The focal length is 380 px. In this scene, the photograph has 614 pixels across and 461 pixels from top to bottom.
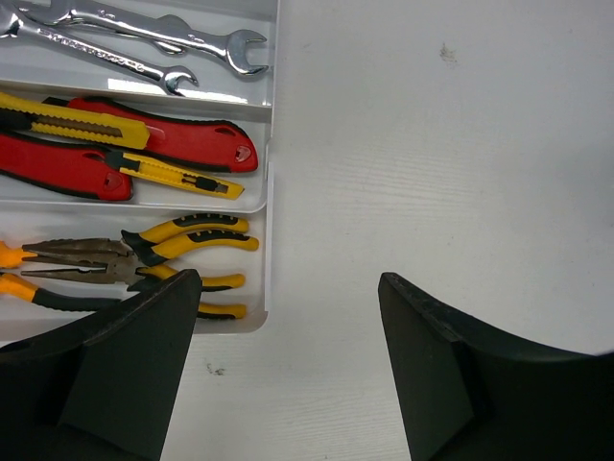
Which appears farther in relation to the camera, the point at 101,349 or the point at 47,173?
the point at 47,173

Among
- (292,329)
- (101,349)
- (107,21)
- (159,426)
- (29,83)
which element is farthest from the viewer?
(292,329)

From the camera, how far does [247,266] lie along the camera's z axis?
322 millimetres

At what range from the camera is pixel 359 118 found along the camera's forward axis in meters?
0.33

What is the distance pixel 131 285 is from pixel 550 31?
443 millimetres

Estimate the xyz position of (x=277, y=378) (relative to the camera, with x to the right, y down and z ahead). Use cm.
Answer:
(-2.4, 13.1, 34.6)

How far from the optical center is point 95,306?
0.29 metres

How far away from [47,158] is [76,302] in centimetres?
10.9

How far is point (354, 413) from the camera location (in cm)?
36.9

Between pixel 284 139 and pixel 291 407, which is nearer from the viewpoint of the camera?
pixel 284 139

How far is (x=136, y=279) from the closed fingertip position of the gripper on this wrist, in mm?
173

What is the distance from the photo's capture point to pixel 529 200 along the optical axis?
0.38 meters

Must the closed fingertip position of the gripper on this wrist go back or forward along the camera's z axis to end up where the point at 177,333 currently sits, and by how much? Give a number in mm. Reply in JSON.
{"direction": "back", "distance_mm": 24}

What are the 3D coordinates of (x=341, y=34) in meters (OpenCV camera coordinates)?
(0.032, -0.172, 0.316)

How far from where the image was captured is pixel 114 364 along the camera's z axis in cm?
8.4

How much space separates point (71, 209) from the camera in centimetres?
28.6

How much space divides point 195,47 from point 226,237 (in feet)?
0.49

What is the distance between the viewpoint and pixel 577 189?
0.39 metres

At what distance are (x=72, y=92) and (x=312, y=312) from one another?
0.840ft

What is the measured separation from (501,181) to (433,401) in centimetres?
33.7

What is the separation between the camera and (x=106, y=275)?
265 millimetres

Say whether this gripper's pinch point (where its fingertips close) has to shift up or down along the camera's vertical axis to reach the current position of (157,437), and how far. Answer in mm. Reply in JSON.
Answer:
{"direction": "down", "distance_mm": 42}

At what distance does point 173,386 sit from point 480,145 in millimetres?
347

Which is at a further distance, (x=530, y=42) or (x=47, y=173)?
(x=530, y=42)

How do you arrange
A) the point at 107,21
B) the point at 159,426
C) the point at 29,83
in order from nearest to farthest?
the point at 159,426, the point at 29,83, the point at 107,21

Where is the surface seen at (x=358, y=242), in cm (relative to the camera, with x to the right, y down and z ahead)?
(5.1, 0.5, 34.5)

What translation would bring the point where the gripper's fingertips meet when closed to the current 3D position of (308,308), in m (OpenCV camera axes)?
(0.010, 0.049, 0.194)
